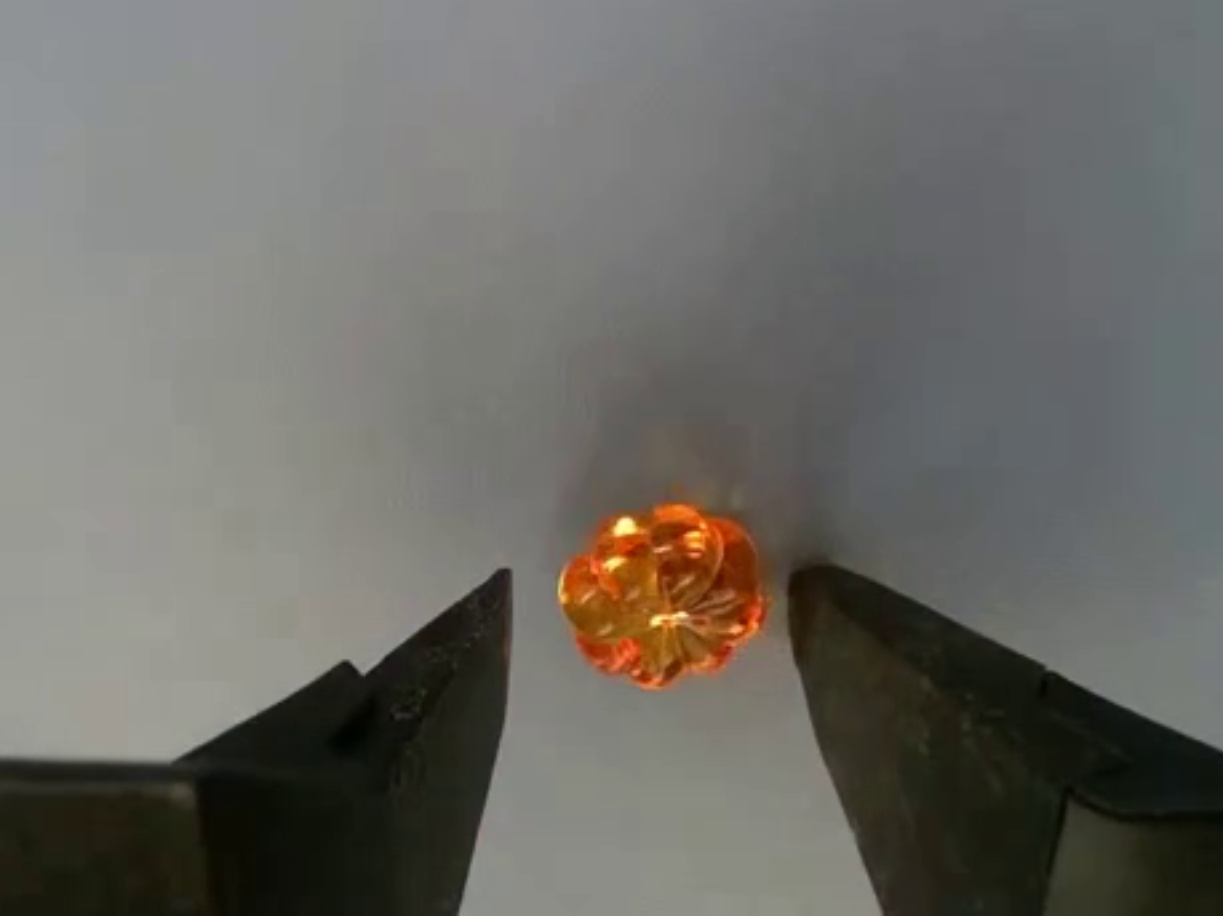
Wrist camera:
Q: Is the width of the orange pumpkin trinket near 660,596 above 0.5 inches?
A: yes
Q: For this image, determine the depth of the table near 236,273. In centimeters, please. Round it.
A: 11 centimeters
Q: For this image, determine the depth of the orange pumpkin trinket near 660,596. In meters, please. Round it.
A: 0.10 meters
